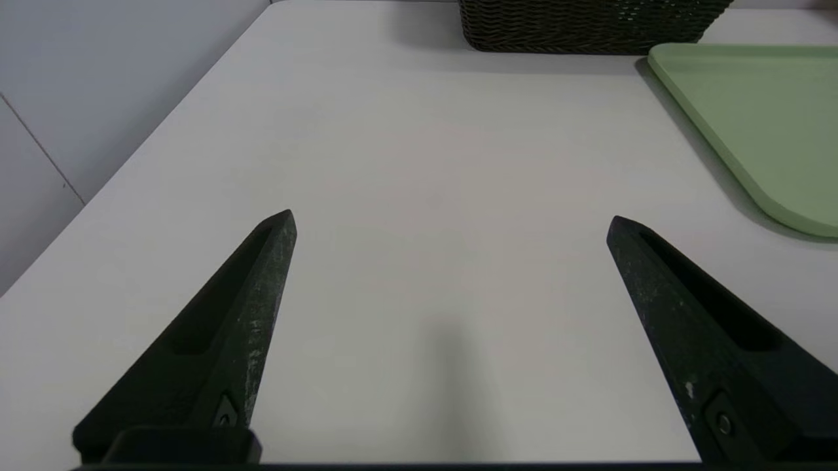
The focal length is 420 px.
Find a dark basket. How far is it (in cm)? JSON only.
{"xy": [577, 27], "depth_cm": 40.5}
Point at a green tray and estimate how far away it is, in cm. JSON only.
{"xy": [755, 92], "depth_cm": 36.7}
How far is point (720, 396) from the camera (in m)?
0.078
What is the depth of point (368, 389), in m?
0.181
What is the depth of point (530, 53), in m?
0.433
